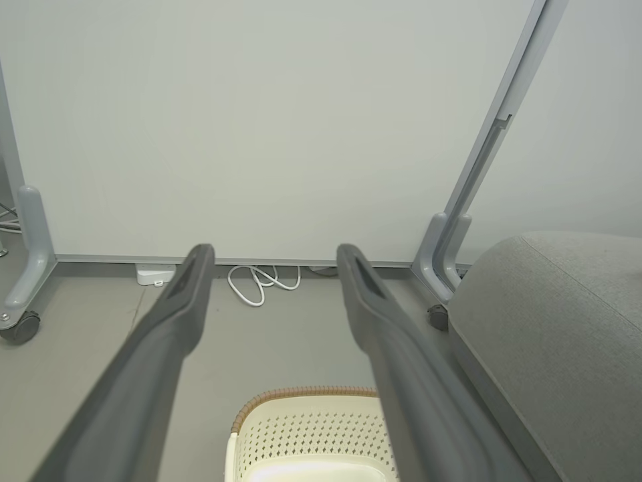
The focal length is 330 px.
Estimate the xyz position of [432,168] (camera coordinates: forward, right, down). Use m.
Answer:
(0.807, 0.267, -0.175)

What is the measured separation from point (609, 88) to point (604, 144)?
0.15 metres

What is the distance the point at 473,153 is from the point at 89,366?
0.95 meters

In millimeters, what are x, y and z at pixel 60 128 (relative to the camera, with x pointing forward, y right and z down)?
(541, -483, -209)

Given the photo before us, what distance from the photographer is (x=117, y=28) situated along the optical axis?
0.49 meters

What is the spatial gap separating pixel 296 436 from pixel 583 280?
1.604 feet

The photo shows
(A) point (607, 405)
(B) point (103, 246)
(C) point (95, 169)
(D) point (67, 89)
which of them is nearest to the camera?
(A) point (607, 405)

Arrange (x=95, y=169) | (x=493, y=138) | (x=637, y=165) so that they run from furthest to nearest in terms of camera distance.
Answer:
(x=637, y=165)
(x=493, y=138)
(x=95, y=169)

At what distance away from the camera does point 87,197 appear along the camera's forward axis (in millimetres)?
624

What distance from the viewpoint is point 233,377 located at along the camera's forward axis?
62.0 centimetres

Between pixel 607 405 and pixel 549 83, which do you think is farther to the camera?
pixel 549 83

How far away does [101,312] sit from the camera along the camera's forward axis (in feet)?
2.17

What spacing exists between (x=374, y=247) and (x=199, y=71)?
59.6cm

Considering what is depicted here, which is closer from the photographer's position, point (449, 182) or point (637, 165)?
point (449, 182)

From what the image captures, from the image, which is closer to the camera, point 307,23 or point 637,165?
point 307,23

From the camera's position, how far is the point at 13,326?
534mm

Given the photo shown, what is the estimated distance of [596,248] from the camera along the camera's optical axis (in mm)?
580

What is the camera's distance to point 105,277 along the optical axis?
749mm

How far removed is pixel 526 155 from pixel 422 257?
362 millimetres

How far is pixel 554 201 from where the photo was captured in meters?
0.97

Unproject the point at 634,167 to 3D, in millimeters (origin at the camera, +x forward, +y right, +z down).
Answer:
(956, 880, -206)

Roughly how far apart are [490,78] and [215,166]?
2.028 ft

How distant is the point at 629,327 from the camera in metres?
0.44
